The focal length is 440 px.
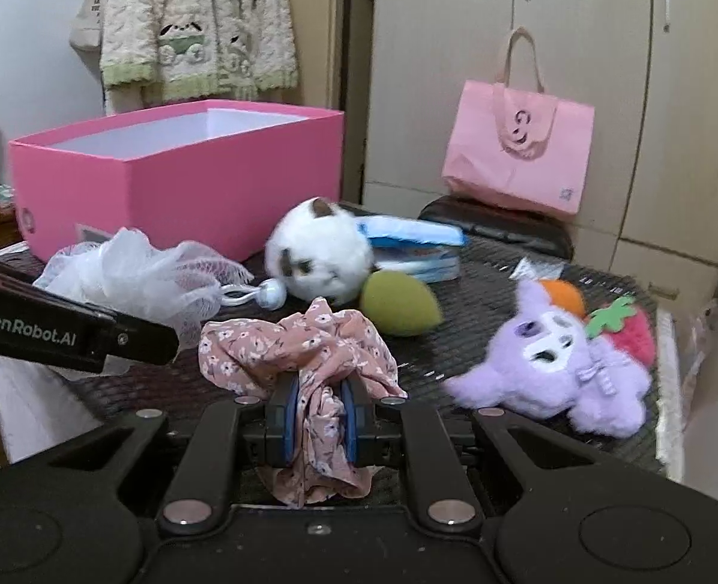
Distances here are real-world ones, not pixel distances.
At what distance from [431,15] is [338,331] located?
3.460 feet

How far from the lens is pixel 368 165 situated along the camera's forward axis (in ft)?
3.813

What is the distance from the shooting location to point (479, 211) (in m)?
0.956

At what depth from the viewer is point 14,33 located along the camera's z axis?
92.0 centimetres

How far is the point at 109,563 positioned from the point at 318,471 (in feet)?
0.266

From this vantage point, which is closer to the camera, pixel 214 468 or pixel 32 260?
pixel 214 468

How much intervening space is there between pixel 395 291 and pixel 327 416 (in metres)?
0.169

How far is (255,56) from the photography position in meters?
1.071

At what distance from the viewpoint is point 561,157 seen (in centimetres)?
86.2

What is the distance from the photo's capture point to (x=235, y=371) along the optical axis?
139 mm

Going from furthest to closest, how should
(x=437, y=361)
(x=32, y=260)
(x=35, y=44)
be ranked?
1. (x=35, y=44)
2. (x=32, y=260)
3. (x=437, y=361)

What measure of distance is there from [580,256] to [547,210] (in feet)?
0.807

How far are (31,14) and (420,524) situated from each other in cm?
165.0

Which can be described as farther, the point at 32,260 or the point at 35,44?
the point at 35,44

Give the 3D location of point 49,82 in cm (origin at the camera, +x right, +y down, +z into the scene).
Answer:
(-101.6, -70.3, 111.3)

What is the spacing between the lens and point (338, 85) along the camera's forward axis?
122.6 cm

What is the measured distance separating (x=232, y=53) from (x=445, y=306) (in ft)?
3.268

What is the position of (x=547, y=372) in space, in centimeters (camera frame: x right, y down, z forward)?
(10.0, 4.2, 21.9)

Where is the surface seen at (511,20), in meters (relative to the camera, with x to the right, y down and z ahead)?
(0.374, -0.629, 0.871)

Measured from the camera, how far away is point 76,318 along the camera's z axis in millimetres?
109

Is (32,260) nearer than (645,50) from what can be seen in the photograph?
Yes

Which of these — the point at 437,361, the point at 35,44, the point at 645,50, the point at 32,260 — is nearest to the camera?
the point at 437,361

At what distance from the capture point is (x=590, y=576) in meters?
0.040
